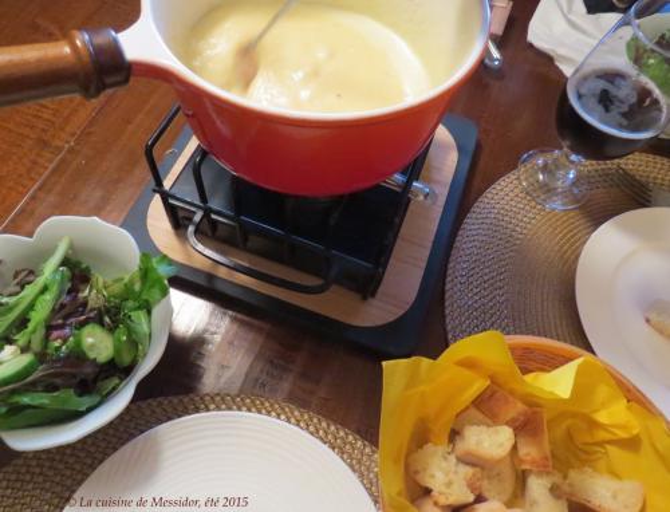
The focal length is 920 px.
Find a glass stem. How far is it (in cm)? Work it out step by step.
Position in the image: (563, 170)
Edges: (552, 186), (574, 153)
Span in pixels = sqrt((574 - 552)**2 + (186 - 153)**2) = 40 px
Real span ~ 3.4 cm
Depth = focal length * real span / span in pixels = 920 * 3.4 / 40 = 78.2 cm
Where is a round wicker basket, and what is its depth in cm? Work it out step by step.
Position in the image: (562, 355)
Edges: (507, 339), (662, 413)
Span in pixels = sqrt((662 - 507)**2 + (413 - 339)**2) = 172 px
Real span ~ 11.4 cm
Depth = focal length * real span / span in pixels = 920 * 11.4 / 172 = 61.0 cm
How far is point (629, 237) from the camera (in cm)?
71.6
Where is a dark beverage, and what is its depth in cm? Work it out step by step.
Position in the image: (609, 114)
Edges: (556, 121), (665, 106)
Span in pixels = sqrt((665 - 556)**2 + (121 - 106)**2) = 110 px
Real span ~ 8.4 cm
Depth = focal length * real span / span in pixels = 920 * 8.4 / 110 = 70.3 cm
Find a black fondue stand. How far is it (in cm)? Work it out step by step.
Position in the image: (306, 241)
Edges: (126, 217), (445, 260)
Span in pixels = sqrt((445 - 126)**2 + (260 - 217)**2) = 322 px
Real span ~ 24.5 cm
Depth = focal length * real span / span in pixels = 920 * 24.5 / 322 = 70.0 cm
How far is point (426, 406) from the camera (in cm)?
58.8
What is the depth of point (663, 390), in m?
0.657
